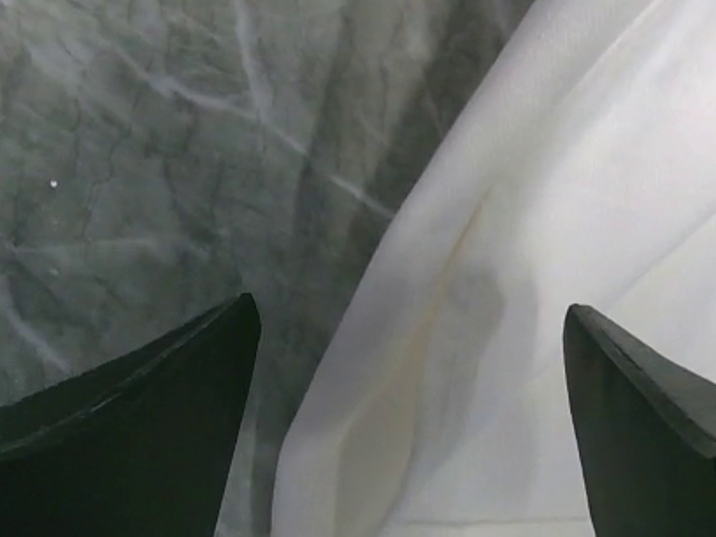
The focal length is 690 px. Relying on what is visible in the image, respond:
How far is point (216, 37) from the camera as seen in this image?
0.162 metres

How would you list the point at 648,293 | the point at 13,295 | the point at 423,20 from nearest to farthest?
the point at 13,295, the point at 423,20, the point at 648,293

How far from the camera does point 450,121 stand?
182 millimetres

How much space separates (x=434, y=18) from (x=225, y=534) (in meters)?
0.141

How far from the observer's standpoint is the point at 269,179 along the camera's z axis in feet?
0.556

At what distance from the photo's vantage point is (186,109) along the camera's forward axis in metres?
0.162

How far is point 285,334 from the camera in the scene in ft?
0.572

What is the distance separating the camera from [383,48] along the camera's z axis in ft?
0.572

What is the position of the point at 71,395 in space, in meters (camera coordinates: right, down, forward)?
(-0.038, 0.017, 0.097)

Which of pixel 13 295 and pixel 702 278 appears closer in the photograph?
pixel 13 295

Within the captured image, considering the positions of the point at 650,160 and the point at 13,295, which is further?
the point at 650,160

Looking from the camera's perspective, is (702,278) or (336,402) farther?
(702,278)

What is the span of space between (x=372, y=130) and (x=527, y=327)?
0.225 feet

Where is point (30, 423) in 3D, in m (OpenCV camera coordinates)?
(-0.039, 0.018, 0.087)

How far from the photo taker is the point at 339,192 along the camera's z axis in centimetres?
17.5

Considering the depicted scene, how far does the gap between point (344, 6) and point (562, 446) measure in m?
0.137

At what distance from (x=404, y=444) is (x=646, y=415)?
0.315 ft

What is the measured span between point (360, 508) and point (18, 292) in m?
0.094

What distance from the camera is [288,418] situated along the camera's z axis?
17.7 cm

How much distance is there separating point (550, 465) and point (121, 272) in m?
0.129

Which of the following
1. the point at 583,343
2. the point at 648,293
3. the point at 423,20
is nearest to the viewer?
the point at 583,343

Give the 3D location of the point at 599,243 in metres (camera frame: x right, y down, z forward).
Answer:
(0.070, -0.007, 0.192)

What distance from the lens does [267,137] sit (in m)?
0.168
